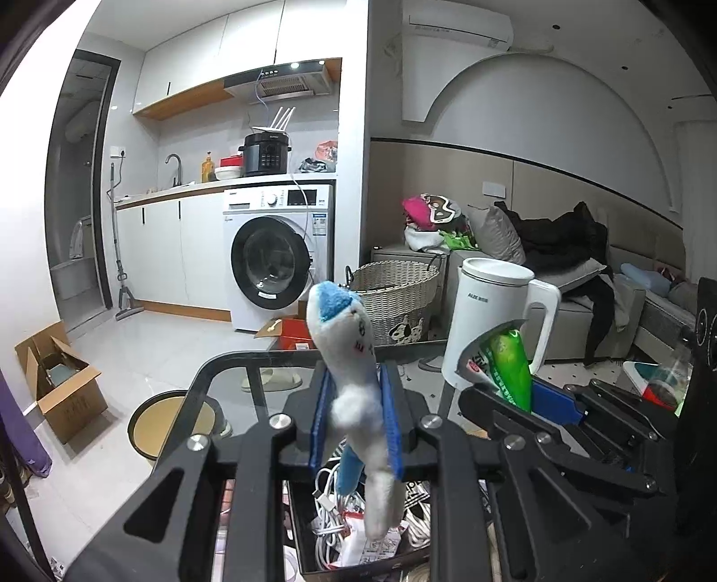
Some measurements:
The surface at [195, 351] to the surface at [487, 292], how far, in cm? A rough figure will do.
146 cm
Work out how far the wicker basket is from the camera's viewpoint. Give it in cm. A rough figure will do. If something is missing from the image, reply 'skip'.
116 cm
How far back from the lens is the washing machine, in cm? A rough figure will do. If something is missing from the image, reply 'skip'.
142 cm
